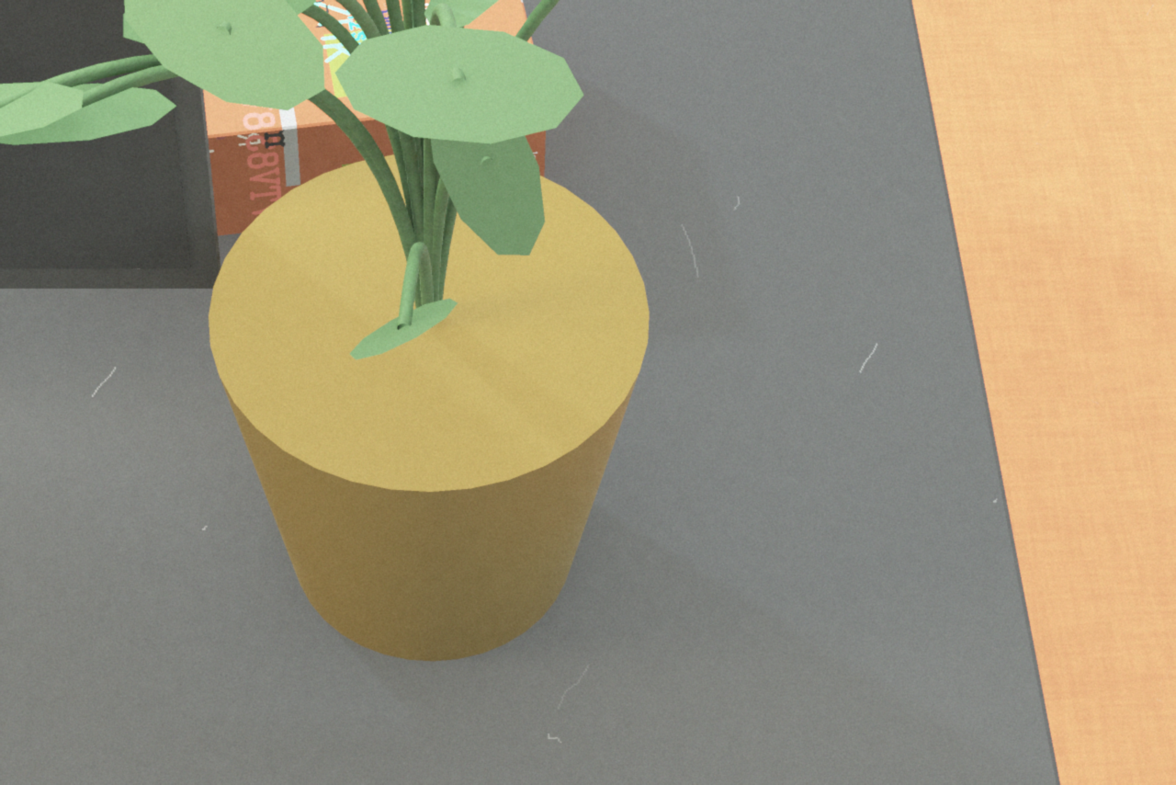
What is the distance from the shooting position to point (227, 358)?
949 millimetres

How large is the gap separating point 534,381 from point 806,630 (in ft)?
0.53

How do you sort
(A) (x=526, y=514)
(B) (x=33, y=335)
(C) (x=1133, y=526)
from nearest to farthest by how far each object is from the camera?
(A) (x=526, y=514) → (B) (x=33, y=335) → (C) (x=1133, y=526)

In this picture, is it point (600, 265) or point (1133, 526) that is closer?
point (600, 265)

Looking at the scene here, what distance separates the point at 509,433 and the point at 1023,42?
125.5cm

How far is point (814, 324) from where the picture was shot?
1132 millimetres

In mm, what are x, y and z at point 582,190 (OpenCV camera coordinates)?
(-2, -79, 1171)

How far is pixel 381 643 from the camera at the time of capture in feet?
3.37

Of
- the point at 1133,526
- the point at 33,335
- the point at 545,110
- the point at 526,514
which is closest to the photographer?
the point at 545,110

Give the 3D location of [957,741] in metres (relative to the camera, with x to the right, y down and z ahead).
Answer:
(0.126, 0.119, 1.020)

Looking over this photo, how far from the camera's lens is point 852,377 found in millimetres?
1117

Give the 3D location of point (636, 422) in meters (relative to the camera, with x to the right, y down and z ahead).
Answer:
(0.018, 0.011, 1.101)

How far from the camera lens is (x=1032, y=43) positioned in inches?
83.30

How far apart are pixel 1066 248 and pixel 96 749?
3.688 feet

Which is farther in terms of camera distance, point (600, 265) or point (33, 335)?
point (33, 335)

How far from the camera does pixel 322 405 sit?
939mm

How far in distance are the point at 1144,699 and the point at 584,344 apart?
90.6 cm

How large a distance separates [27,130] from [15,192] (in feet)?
0.72

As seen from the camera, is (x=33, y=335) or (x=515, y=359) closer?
(x=515, y=359)

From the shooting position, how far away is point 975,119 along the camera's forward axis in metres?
2.07

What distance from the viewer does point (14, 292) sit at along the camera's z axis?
44.46 inches

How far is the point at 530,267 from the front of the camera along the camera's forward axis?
977 millimetres

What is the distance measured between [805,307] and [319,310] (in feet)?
0.80
